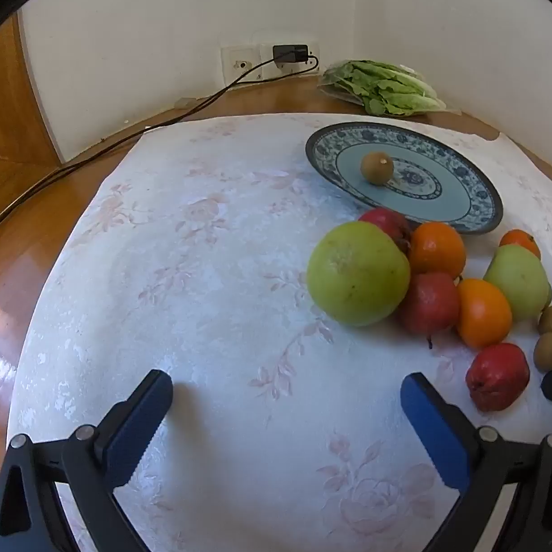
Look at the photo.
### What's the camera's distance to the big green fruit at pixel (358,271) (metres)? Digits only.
0.102

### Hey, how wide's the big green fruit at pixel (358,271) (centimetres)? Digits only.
4.2

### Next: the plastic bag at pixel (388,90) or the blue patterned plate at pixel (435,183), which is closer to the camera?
blue patterned plate

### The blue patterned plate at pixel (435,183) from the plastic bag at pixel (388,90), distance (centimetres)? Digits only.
24.4

